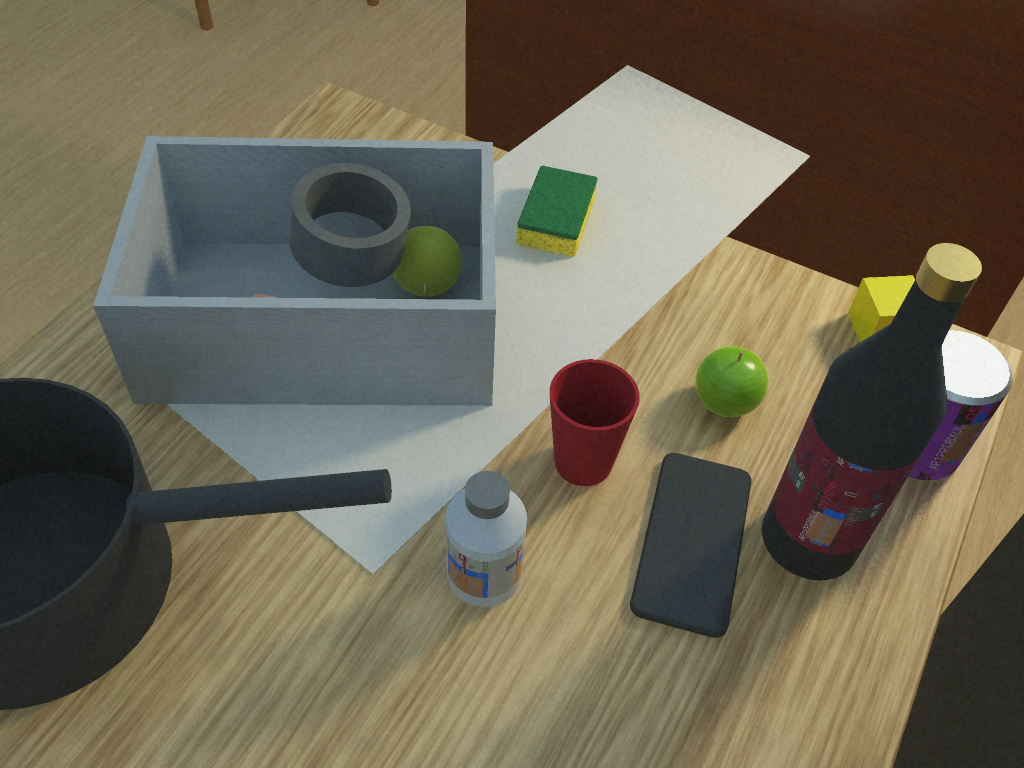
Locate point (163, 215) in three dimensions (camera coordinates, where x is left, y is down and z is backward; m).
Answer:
(0.307, -0.149, -0.905)

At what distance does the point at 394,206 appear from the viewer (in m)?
0.87

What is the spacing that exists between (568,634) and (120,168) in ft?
5.23

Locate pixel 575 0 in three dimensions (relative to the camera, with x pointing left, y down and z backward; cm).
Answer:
(-8.1, -48.6, -130.1)

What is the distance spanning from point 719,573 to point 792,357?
242 mm

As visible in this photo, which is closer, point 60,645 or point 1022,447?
point 60,645

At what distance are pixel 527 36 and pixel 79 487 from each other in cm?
87.1

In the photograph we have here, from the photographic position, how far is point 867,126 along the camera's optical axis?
48.07 inches

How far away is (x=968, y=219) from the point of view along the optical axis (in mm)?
1239

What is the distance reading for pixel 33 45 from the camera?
2.23m

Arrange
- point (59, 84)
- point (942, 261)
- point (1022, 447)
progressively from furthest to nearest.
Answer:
1. point (59, 84)
2. point (1022, 447)
3. point (942, 261)

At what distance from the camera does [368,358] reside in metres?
0.82

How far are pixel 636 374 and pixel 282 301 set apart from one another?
314 millimetres

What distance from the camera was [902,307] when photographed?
601 millimetres

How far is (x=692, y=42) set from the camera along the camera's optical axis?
1260 millimetres

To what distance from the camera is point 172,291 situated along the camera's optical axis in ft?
3.06

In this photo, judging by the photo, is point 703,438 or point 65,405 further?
point 703,438
